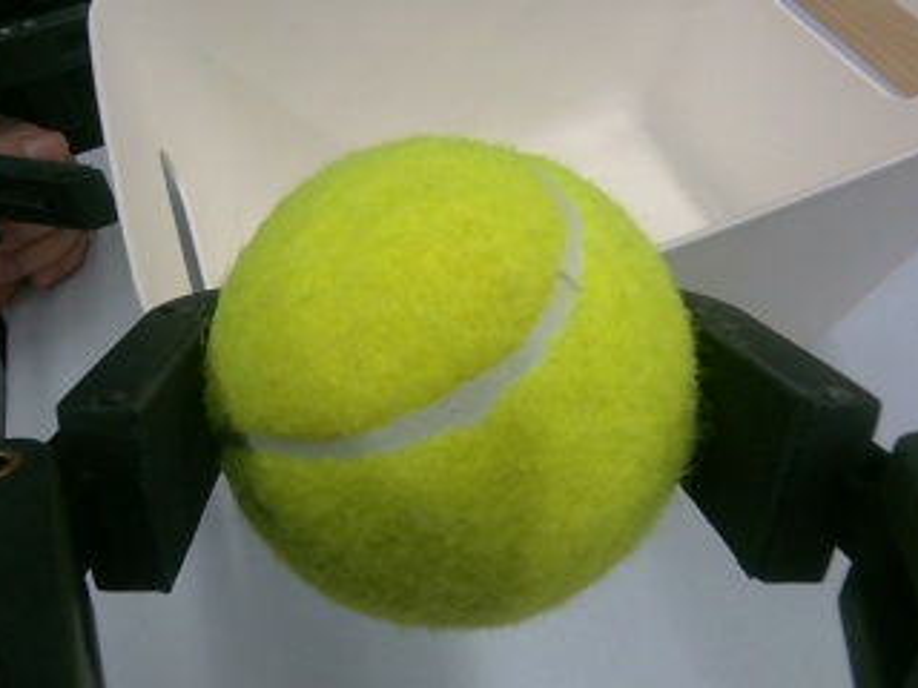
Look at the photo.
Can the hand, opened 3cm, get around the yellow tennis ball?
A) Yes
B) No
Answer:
B
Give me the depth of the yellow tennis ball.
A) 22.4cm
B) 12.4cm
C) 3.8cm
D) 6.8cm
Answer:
D
